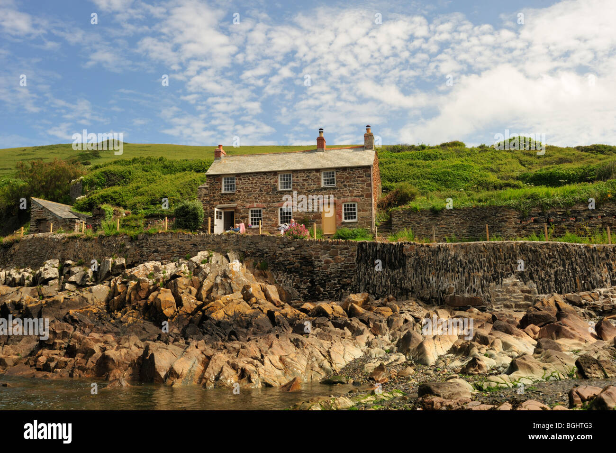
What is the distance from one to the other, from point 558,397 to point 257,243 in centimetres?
1773

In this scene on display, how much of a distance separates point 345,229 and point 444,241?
6191mm

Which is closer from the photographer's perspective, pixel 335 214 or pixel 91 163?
pixel 335 214

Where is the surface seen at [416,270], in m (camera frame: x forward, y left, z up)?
(22.05, -5.31, -2.14)

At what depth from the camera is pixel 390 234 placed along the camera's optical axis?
2977 centimetres

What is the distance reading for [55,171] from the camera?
4678 centimetres

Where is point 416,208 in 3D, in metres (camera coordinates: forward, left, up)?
(29.58, -7.13, 1.19)

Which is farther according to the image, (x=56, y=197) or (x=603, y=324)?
(x=56, y=197)

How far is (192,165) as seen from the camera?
55.2m

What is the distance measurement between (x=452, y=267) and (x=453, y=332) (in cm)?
502

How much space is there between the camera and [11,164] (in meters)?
75.2

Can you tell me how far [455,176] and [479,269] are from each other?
76.7 feet

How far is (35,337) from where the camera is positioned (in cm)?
1948

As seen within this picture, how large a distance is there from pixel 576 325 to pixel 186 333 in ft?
48.0

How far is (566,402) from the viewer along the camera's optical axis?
944cm

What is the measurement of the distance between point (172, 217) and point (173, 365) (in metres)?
22.7

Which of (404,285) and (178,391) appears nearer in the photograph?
(178,391)

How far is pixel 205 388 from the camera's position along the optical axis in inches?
537

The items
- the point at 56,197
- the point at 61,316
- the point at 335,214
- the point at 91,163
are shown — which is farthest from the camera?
the point at 91,163

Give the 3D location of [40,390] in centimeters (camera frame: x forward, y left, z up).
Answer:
(1419, 844, -516)

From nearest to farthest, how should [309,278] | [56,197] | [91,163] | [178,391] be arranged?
1. [178,391]
2. [309,278]
3. [56,197]
4. [91,163]

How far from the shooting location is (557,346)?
1349cm

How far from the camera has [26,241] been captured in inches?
1194
